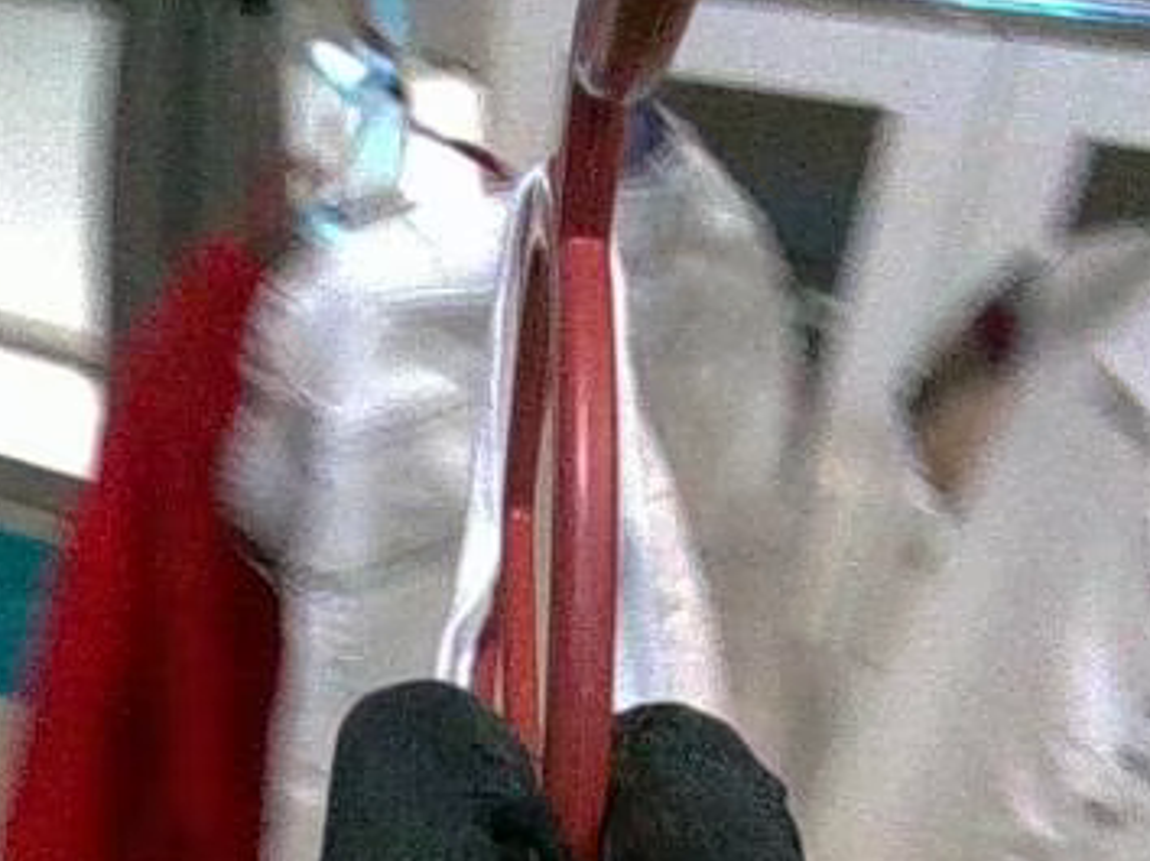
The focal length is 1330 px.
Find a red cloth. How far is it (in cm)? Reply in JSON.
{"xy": [134, 787], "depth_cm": 54.4}
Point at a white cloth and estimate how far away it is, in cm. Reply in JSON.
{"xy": [1145, 833], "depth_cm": 55.2}
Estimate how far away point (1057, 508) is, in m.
0.581
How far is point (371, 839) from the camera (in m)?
0.076
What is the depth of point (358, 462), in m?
0.435
